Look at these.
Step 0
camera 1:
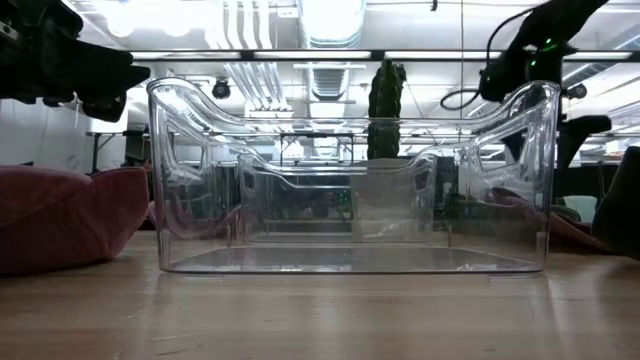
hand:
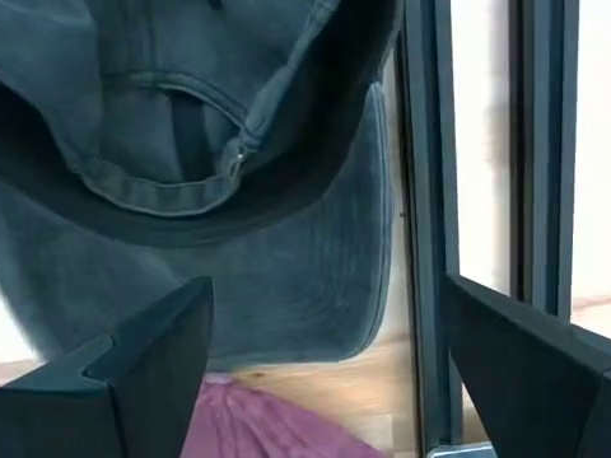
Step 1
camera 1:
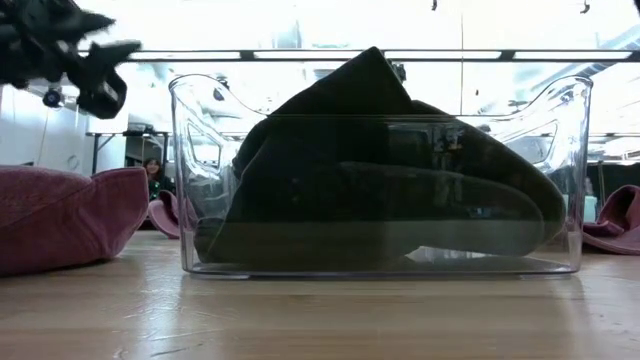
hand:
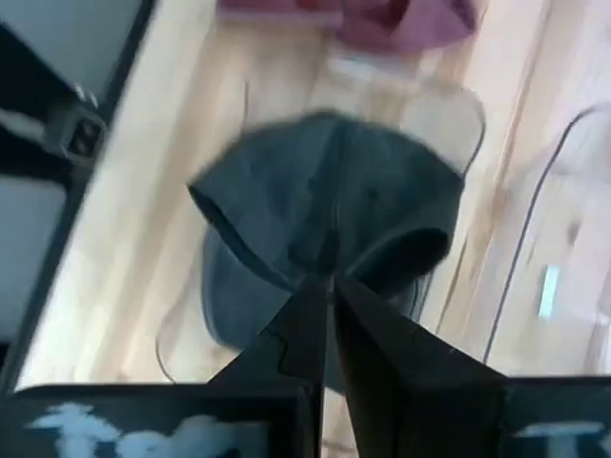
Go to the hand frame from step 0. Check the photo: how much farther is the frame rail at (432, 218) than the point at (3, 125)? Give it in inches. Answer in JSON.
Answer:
{"value_in": 2.0}
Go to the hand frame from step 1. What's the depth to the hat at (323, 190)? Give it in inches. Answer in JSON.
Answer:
{"value_in": 13.0}
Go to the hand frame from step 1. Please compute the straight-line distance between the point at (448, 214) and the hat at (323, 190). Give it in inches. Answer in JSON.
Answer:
{"value_in": 4.2}
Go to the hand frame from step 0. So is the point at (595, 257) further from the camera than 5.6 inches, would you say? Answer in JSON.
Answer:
{"value": true}
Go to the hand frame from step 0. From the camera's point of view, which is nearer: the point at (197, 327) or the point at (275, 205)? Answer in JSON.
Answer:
{"value": "point at (197, 327)"}
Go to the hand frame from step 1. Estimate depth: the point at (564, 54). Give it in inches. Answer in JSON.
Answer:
{"value_in": 14.9}
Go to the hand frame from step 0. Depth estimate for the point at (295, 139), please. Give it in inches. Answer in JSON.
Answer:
{"value_in": 7.5}
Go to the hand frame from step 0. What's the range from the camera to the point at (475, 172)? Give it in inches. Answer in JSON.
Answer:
{"value_in": 7.8}
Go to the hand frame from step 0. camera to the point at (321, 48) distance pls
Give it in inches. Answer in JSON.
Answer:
{"value_in": 7.1}
